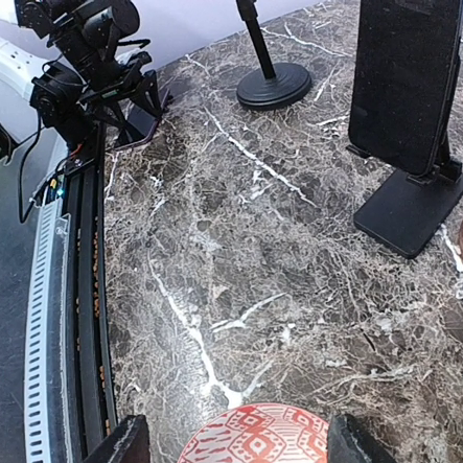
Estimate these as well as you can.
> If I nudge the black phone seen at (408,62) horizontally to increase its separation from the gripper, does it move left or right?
Right.
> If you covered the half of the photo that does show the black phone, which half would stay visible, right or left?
Left.
